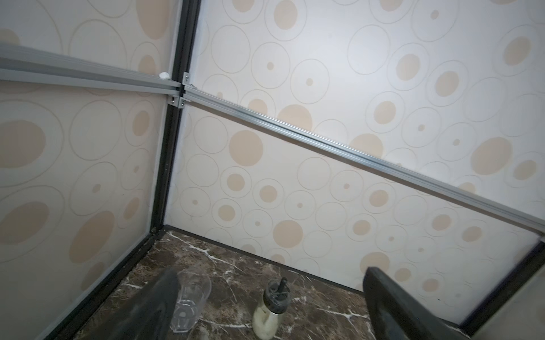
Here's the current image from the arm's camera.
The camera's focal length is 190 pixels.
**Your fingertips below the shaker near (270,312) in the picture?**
No.

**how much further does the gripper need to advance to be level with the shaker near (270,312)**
Approx. 17.4 cm.

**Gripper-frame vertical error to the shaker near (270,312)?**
Down: 35.3 cm.

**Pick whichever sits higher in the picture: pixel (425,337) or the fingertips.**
The fingertips.

